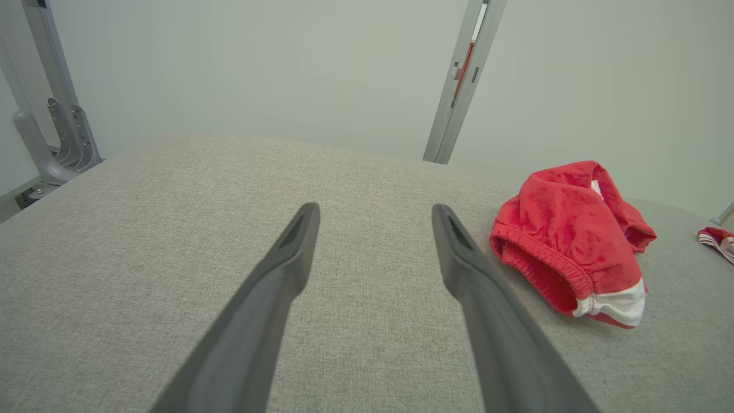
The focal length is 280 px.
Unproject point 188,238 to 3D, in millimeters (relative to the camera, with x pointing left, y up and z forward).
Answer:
(157, -37, 244)

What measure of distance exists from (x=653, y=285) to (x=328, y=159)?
41.4 centimetres

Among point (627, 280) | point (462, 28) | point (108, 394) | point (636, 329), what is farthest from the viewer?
point (462, 28)

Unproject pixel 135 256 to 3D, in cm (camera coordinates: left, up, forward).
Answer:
(18.8, -4.8, 22.3)

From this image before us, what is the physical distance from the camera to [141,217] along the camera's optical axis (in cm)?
25.9

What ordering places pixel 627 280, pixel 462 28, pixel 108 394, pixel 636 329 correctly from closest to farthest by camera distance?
1. pixel 108 394
2. pixel 627 280
3. pixel 636 329
4. pixel 462 28

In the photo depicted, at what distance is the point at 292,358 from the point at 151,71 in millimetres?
827

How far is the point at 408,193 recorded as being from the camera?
358 mm

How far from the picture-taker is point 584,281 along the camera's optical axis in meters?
0.206

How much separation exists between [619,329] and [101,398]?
381 mm

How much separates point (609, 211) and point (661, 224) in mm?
319

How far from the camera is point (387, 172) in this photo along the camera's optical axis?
0.406 metres

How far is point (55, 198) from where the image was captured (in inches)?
10.81

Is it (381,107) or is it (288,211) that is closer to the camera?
(288,211)

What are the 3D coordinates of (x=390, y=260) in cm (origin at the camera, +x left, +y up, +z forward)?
(-2.2, -5.8, 25.7)

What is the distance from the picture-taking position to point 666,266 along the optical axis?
1.052ft

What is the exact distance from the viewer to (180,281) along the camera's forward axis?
0.687 feet

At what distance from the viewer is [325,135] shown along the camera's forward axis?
76.2 centimetres

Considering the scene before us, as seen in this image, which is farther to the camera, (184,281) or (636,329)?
(636,329)

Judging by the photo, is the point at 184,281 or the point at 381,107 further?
the point at 381,107

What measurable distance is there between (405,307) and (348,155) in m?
0.277

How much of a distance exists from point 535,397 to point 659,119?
101.0 cm

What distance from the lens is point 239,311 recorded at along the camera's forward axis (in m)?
0.064
